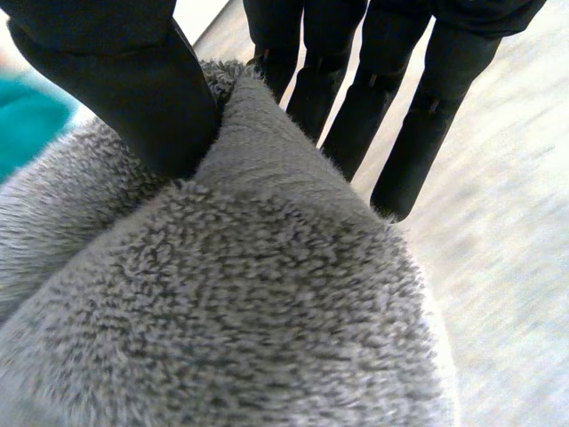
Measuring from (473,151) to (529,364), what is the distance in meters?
0.32

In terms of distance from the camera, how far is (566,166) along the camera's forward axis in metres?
0.50

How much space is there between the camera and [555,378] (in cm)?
45.9

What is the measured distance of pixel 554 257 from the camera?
1.589 feet

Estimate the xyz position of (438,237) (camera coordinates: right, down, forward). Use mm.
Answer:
(250, 44, 556)

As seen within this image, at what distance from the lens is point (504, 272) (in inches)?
19.99

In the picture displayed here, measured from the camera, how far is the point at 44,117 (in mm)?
529

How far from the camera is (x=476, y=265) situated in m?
0.53

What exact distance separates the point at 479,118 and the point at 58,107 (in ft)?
2.22

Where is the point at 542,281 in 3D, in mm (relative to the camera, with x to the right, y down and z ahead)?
(366, 99, 486)

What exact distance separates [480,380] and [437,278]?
0.15 m

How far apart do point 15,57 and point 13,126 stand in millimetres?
98

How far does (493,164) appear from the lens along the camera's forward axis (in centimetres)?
54.3

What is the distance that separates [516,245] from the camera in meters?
0.51
